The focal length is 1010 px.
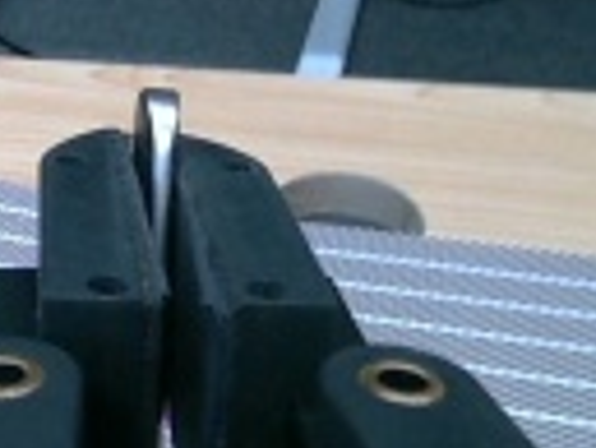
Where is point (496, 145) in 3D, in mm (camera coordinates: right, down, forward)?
(64, -27, 359)

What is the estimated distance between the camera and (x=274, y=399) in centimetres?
7.8

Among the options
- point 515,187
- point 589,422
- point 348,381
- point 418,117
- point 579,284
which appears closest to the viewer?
point 348,381

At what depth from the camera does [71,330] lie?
7.6cm

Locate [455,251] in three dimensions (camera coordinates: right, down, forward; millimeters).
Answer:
(44, 8, 316)

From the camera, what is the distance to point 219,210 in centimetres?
9.1

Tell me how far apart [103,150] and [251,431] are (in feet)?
0.137

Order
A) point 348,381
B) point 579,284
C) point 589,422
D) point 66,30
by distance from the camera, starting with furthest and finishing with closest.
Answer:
point 66,30 → point 579,284 → point 589,422 → point 348,381

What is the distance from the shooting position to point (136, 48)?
1627mm

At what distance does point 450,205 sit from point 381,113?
5.6 centimetres

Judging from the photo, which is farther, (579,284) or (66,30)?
(66,30)

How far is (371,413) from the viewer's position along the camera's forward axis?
0.070 metres

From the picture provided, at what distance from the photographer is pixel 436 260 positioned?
31.2 centimetres

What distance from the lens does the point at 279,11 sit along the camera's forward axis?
1.718 meters

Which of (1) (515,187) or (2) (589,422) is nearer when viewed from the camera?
(2) (589,422)

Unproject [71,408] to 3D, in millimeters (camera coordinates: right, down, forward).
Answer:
(-15, 12, 66)

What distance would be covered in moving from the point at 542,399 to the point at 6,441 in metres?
0.227

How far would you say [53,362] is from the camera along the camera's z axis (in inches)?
2.80

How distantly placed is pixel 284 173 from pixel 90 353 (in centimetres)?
26.8

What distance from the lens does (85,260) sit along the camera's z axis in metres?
0.081

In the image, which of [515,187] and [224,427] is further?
[515,187]

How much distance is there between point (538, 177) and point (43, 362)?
11.47 inches

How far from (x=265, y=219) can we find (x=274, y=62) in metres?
1.528
